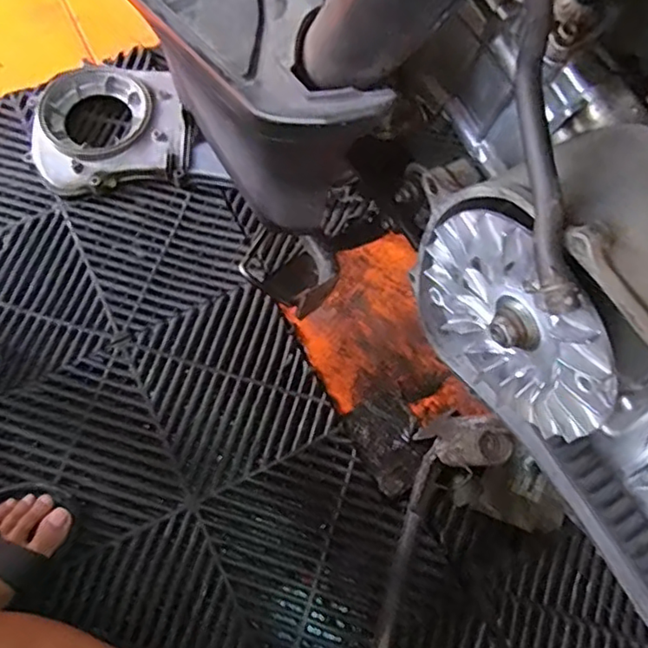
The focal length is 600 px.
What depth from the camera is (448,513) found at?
2.015 ft

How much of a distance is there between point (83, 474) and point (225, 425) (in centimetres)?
15.6

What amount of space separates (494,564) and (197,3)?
538 millimetres

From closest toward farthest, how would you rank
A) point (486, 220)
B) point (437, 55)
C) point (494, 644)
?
point (486, 220) < point (437, 55) < point (494, 644)

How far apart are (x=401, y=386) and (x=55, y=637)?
1.425ft

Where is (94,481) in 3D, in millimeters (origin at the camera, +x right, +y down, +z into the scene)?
(-240, 166, 611)

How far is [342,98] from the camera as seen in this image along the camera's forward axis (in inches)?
11.69

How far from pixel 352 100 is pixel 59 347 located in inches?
19.91

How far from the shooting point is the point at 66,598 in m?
0.56

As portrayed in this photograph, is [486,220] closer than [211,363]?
Yes

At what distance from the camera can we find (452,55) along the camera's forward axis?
1.272 feet

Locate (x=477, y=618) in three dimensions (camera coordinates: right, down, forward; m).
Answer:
(0.146, 0.282, 0.562)

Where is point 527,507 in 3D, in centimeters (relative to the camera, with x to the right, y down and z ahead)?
(20.5, 18.6, 60.3)

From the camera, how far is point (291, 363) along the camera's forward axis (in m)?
0.67

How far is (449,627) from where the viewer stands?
1.841ft

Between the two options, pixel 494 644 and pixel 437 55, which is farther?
pixel 494 644

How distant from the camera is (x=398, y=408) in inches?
25.68

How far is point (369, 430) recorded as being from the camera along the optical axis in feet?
2.10

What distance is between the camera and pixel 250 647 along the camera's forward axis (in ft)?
1.81

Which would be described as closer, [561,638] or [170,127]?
[561,638]

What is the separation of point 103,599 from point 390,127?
50.3 centimetres

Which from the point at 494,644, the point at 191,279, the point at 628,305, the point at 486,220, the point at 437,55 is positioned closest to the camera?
the point at 628,305

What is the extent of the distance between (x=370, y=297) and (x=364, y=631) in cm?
35.6
